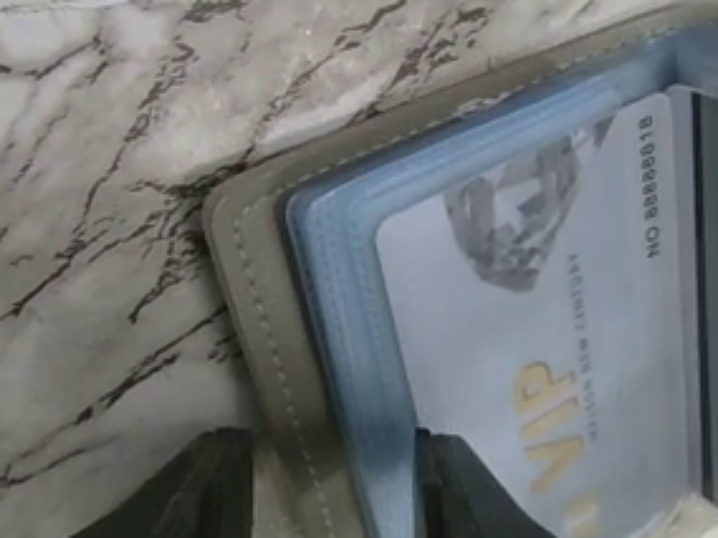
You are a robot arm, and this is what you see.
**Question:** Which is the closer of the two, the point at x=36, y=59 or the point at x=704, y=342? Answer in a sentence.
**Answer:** Checking the point at x=36, y=59 against the point at x=704, y=342, the one with less depth is the point at x=36, y=59.

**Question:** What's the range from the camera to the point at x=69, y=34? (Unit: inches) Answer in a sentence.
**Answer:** From the viewpoint of this photo, the point at x=69, y=34 is 4.8 inches away.

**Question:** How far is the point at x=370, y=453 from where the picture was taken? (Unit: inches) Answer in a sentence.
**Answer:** The camera is separated from the point at x=370, y=453 by 6.0 inches.

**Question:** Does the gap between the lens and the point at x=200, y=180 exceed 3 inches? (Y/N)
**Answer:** Y.

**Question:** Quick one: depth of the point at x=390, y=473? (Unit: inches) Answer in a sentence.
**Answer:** The distance between the camera and the point at x=390, y=473 comes out to 6.1 inches.

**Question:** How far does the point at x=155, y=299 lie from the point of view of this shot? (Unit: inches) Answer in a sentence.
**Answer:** From the look of it, the point at x=155, y=299 is 5.4 inches from the camera.

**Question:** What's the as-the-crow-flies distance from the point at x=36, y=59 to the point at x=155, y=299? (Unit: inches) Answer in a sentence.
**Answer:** The direct distance between the point at x=36, y=59 and the point at x=155, y=299 works out to 1.4 inches.

